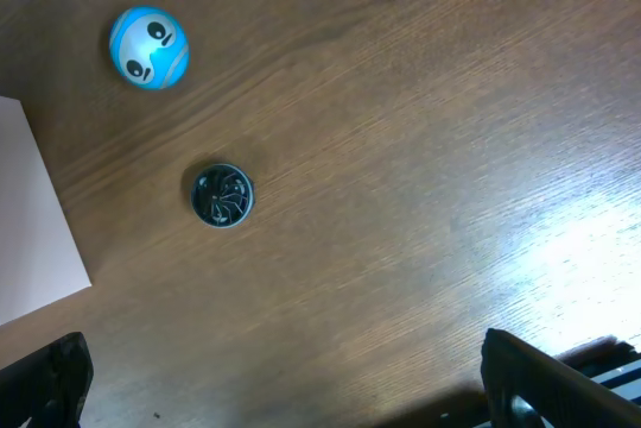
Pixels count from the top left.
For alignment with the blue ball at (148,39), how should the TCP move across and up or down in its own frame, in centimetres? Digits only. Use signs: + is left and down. 9.3, -7.0
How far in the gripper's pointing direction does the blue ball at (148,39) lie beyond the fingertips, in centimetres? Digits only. 23.1
